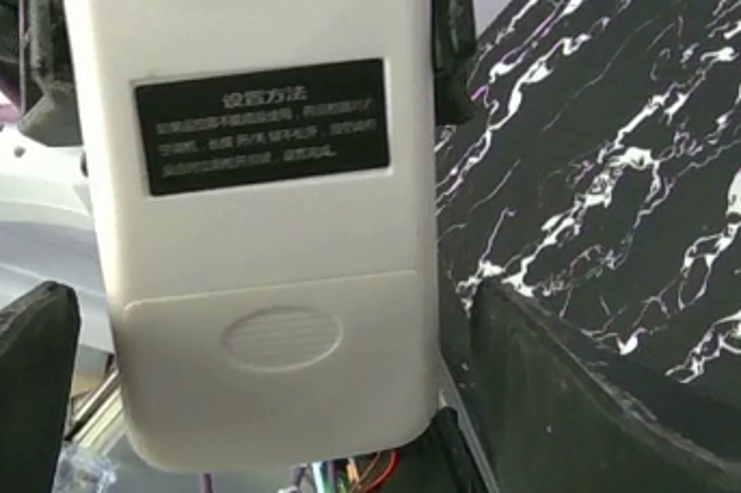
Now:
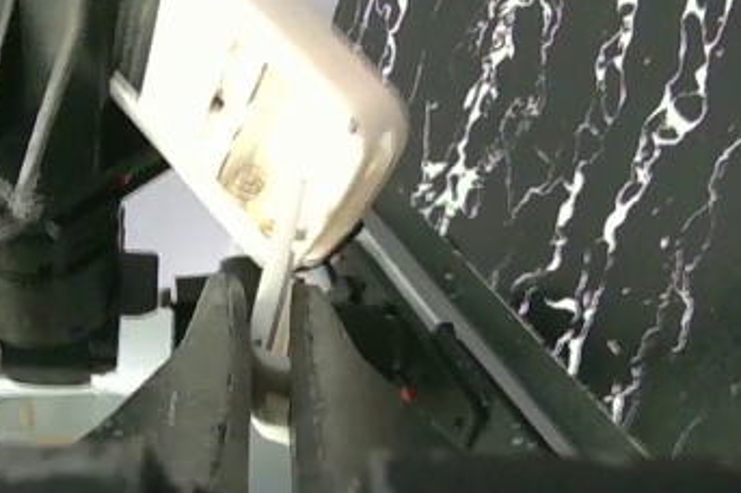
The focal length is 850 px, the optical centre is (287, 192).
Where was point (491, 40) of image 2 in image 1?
[591, 182]
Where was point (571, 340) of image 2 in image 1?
hidden
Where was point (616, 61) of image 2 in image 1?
[707, 258]
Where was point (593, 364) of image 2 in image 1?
out of view
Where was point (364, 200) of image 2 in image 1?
moved
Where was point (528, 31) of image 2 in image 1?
[630, 191]
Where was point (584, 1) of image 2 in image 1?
[695, 191]
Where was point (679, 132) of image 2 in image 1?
out of view
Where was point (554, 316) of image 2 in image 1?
hidden
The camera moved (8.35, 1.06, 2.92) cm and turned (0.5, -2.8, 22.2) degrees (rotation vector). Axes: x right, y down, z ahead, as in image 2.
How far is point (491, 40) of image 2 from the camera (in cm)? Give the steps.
Match in image 1: (591, 182)
Lens distortion: small
With the camera's turn undone = (591, 182) rotated by (-0.5, 2.8, -22.2) degrees = (612, 65)
Shift in x = 612 - 491 = 121 px
Pixels from centre = 612 - 287 = 325 px
Depth = (focal length · move right - pixels from centre · move ahead) / shift = (850 · 8.35 - 325 · 2.92) / 121 = (7097.5 - 949) / 121 = 6148.5 / 121 = 50.8 cm
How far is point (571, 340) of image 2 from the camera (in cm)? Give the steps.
Match in image 1: hidden, so can't triangulate
Estimated depth ≈ 41.4 cm
